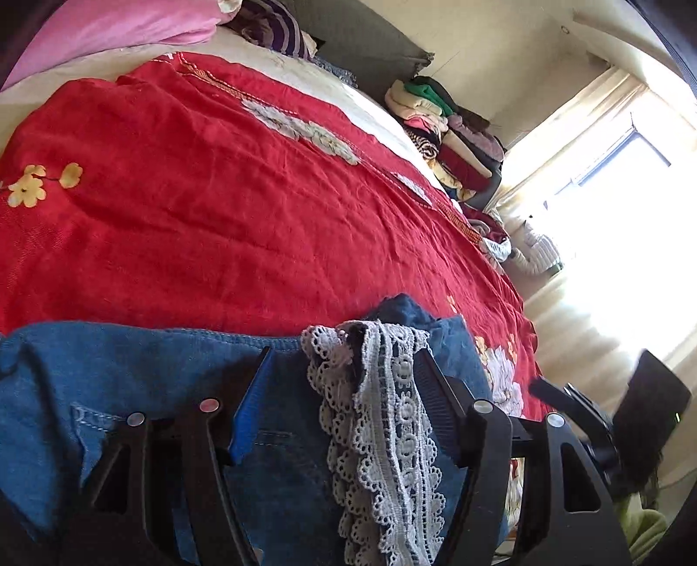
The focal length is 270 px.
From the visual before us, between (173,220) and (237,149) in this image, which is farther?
(237,149)

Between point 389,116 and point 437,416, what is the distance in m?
1.575

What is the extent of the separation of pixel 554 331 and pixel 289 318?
67.90 inches

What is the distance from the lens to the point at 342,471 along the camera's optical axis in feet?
0.312

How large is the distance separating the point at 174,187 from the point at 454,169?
1.860 m

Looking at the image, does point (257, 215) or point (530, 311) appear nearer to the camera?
point (257, 215)

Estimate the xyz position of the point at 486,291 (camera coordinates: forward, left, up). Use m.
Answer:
(0.439, -0.254, -0.007)

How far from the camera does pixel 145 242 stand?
11.2 centimetres

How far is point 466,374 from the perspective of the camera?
0.194m

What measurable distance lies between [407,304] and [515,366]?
0.308 m

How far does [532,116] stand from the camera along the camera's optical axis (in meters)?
1.558

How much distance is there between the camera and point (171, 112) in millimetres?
142

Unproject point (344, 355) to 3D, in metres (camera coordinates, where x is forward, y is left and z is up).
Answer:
(0.120, 0.001, -0.032)

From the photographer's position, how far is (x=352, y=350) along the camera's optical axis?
12.1cm

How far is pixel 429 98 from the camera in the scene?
1.358 meters

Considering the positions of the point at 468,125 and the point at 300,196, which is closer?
the point at 300,196

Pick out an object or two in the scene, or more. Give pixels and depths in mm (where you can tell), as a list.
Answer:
- red floral bedspread (218, 209): 153 mm
- lace-trimmed hem (384, 418)

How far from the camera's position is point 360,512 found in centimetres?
8.4
